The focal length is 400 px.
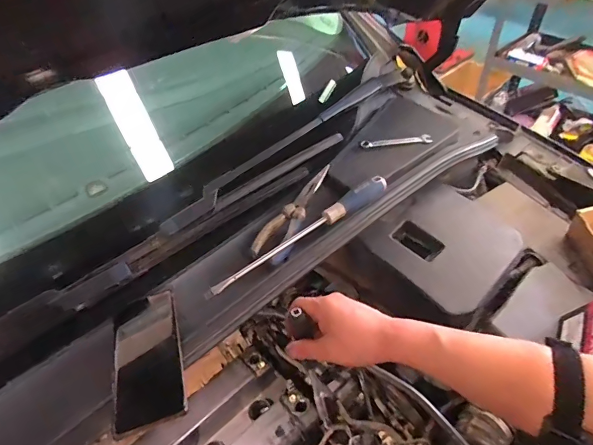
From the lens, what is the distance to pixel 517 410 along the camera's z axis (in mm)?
357

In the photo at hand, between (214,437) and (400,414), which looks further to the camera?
(400,414)

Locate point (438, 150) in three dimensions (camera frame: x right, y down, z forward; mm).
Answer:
(265, -135, 753)

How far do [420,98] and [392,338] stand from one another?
668mm

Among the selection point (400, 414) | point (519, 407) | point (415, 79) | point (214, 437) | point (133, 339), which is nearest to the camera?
point (519, 407)

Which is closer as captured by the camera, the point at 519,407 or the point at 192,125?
the point at 519,407

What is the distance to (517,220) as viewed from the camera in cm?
75.5

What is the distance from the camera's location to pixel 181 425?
587 millimetres

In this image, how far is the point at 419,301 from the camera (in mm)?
639

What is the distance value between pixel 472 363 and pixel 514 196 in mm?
549

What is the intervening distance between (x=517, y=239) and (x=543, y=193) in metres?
0.233

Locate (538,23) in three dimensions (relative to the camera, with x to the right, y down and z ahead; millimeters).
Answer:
(1362, -1120, 2278)

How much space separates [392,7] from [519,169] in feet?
1.534

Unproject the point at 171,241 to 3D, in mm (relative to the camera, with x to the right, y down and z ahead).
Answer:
(-169, 26, 534)

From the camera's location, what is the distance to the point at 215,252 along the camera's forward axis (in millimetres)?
563

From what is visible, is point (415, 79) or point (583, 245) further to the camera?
point (415, 79)

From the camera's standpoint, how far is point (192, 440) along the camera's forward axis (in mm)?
593

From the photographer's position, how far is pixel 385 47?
0.938 m

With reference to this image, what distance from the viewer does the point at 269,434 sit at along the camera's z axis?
54.9 centimetres

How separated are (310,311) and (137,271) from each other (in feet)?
0.770

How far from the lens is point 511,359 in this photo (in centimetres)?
36.2

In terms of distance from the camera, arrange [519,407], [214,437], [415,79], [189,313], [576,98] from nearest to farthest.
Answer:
[519,407]
[189,313]
[214,437]
[415,79]
[576,98]

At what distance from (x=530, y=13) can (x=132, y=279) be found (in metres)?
2.578
